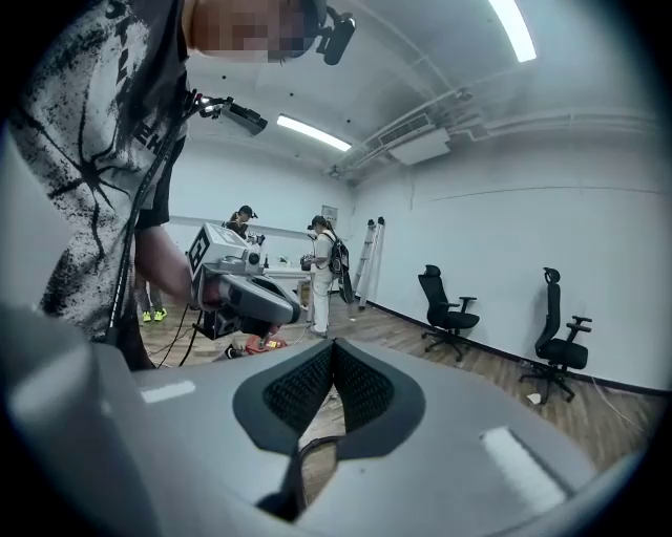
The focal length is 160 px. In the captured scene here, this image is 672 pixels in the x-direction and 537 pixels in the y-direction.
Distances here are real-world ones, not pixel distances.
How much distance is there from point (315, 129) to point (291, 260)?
8.352ft

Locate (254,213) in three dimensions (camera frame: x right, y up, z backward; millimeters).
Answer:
(-1652, 1012, -2955)

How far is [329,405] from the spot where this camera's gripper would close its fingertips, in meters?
1.31

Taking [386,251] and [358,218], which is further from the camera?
[358,218]

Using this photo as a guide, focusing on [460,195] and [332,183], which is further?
[332,183]

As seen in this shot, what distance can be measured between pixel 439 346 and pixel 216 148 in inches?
209.62

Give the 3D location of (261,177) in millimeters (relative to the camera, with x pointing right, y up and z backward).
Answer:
(-1551, 1797, -2932)

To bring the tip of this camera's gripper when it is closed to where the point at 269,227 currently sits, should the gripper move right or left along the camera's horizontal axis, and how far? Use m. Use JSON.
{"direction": "left", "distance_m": 1.378}

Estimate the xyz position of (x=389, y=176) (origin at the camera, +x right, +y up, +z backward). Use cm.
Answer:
(119.1, 193.1, -319.5)

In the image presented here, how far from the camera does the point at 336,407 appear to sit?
93.1 centimetres

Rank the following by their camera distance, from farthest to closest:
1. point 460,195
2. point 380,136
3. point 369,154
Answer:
point 369,154 > point 380,136 > point 460,195

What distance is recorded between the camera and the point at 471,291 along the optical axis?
1.76 meters

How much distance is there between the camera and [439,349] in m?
1.82

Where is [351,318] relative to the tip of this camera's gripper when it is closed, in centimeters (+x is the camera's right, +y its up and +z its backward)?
(30.6, -101.9, -285.1)

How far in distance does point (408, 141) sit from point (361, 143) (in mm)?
864

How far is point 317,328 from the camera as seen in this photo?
2103 millimetres

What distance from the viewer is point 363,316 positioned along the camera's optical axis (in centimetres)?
310.5

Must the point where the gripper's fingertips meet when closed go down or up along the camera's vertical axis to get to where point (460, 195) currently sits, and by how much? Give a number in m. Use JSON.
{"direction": "up", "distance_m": 1.093}

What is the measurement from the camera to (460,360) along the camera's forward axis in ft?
4.98

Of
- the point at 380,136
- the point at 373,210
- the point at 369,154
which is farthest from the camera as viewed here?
the point at 373,210

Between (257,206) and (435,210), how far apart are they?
10.958 feet

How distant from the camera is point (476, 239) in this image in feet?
5.82

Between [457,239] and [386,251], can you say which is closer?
[457,239]

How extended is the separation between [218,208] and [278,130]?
1.86 m

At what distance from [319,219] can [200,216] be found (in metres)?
2.47

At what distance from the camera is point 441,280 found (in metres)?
2.06

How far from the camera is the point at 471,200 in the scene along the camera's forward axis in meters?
1.82
